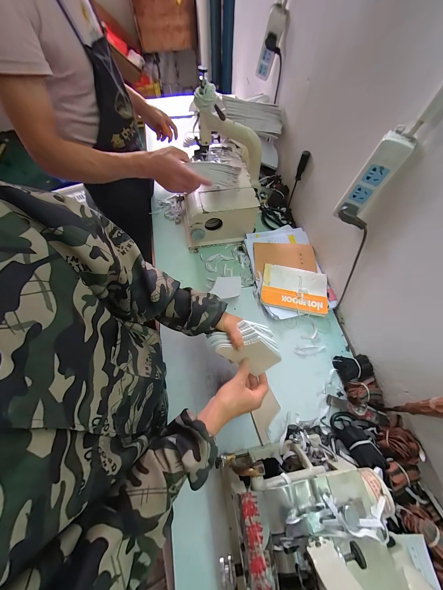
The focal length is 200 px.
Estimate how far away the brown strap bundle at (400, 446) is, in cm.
43.8
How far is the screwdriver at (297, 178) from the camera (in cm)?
70.3
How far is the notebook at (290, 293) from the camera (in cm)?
62.2
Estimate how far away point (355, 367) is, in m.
0.513
